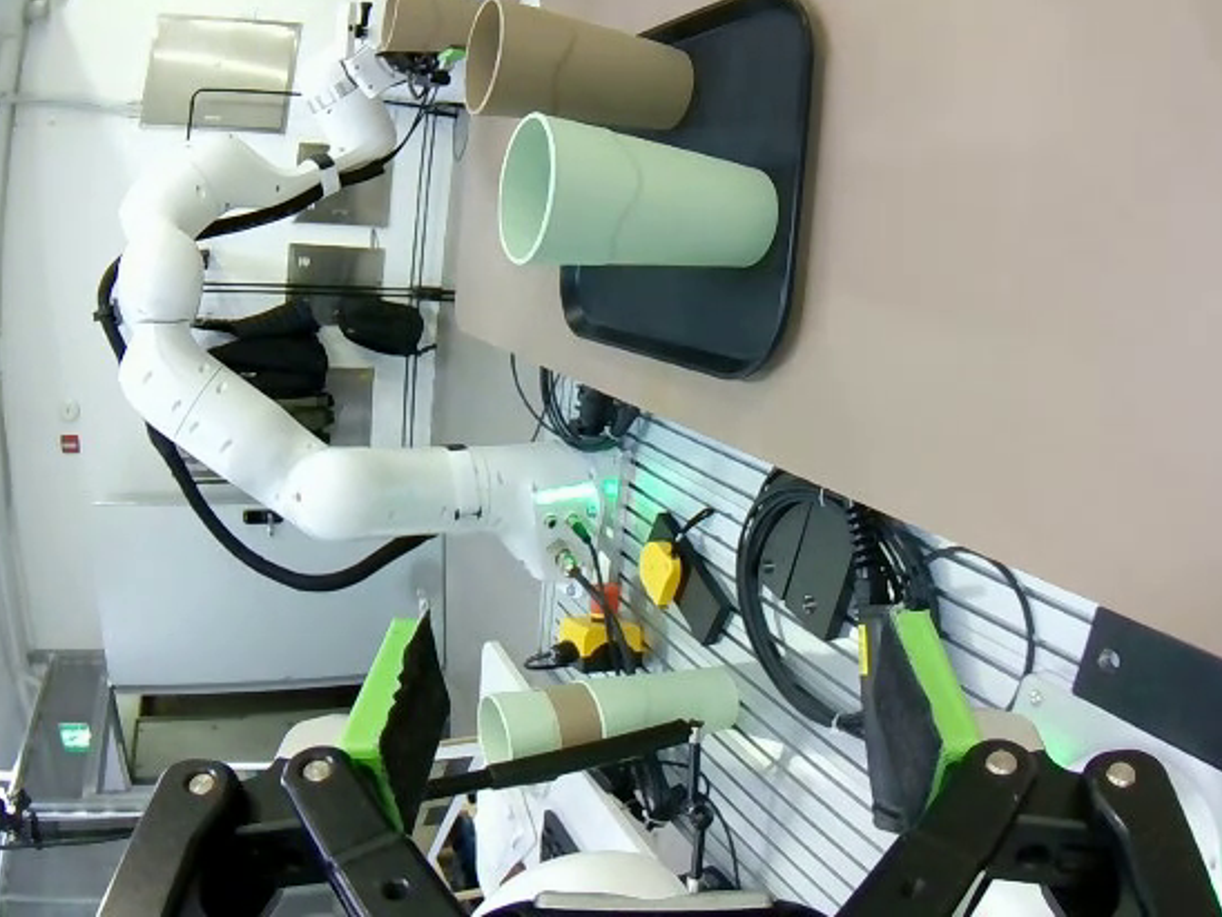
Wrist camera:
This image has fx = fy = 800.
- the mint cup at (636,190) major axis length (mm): 176
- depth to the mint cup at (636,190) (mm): 439
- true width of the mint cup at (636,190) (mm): 75
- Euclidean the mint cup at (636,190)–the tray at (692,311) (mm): 163
